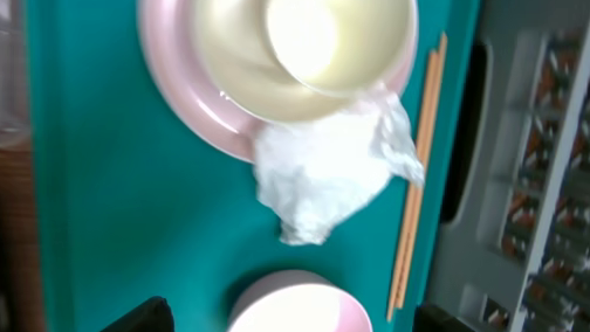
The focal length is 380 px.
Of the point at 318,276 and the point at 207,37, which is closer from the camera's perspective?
the point at 207,37

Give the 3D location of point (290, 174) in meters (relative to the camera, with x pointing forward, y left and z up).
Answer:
(0.256, 0.003, -0.006)

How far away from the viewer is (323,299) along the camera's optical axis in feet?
1.057

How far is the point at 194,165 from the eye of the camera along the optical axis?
27.8cm

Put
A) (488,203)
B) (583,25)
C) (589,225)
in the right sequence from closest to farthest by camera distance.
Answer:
(583,25), (488,203), (589,225)

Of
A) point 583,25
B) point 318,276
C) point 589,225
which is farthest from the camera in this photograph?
point 589,225

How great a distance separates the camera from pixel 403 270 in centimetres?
33.8

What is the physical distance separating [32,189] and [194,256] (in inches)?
4.75

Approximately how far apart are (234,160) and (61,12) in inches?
5.66

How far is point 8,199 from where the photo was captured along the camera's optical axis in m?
0.253

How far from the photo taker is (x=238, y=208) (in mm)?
293

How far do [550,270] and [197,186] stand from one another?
1.162ft

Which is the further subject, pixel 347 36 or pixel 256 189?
pixel 256 189

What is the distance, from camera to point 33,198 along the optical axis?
25.7 cm

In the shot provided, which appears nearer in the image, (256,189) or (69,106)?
(69,106)

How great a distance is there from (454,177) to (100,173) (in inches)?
10.78

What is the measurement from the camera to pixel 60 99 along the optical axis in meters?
0.246

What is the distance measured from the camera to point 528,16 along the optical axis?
0.259 meters

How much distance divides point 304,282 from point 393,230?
0.099 m

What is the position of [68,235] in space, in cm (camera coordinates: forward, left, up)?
(26.6, 16.1, -4.9)

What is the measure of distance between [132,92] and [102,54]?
30mm

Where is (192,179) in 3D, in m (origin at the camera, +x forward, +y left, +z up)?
(0.280, 0.075, -0.010)

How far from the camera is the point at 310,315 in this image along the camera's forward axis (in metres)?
0.326
